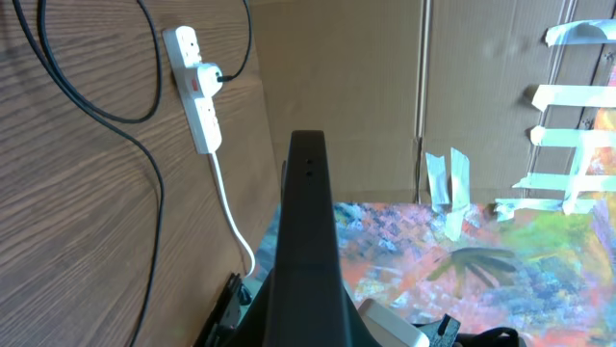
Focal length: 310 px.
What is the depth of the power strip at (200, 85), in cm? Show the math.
Real size ~ 20.2 cm
Endpoints: (183, 26), (219, 145)
Size in pixels = sqrt((219 - 183)**2 + (145 - 26)**2) = 124 px
Depth = focal length * real size / size in pixels = 310 * 20.2 / 124 = 50.5 cm
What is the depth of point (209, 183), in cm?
59.6
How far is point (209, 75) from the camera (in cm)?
49.2
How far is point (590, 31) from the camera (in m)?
0.723
